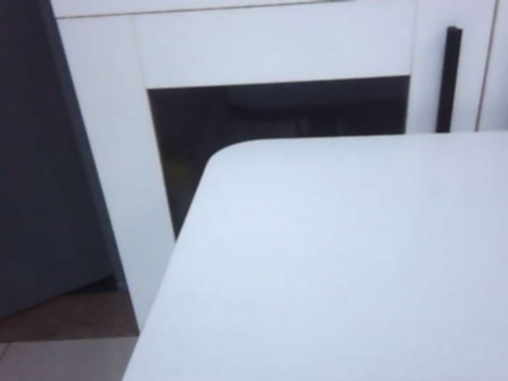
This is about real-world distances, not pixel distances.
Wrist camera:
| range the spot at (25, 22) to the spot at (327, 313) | 43 in. |
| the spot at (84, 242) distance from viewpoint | 57 in. |
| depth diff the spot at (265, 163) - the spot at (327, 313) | 7 in. |
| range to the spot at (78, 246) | 57 in. |
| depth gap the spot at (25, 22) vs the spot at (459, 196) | 30 in. |
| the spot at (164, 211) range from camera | 23 in. |
